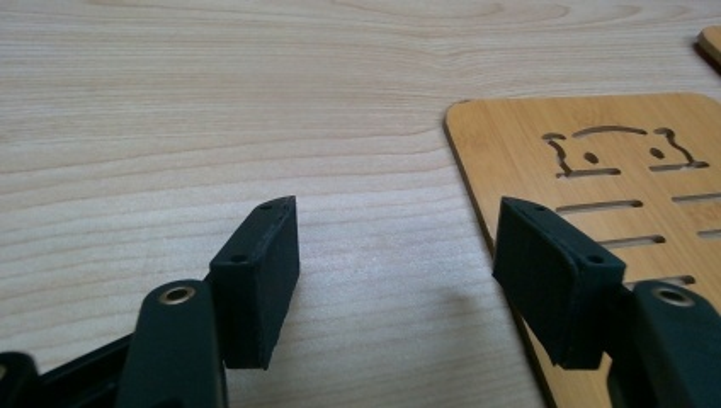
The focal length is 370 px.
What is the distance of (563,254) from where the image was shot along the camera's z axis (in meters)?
0.07

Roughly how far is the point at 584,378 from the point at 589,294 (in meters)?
0.05

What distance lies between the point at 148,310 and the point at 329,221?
69mm

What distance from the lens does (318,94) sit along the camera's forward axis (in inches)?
6.16

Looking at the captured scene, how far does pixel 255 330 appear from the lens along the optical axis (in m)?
0.07

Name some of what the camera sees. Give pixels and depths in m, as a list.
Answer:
- single board (613,170): 0.149 m

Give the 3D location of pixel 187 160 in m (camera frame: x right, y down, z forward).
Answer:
(-0.061, -0.015, 0.132)

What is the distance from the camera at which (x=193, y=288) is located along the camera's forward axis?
6.6 cm

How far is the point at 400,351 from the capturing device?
103 mm

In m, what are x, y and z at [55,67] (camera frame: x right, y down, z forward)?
(-0.125, -0.056, 0.150)

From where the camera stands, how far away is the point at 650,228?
0.13 m

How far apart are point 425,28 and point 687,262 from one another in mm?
151

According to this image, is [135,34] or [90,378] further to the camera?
[135,34]

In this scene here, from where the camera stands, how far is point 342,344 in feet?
0.34

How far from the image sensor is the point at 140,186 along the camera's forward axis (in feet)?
0.41

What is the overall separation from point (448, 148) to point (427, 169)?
0.58 inches

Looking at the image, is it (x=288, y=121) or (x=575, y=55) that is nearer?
(x=288, y=121)

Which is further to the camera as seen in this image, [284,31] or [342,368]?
[284,31]
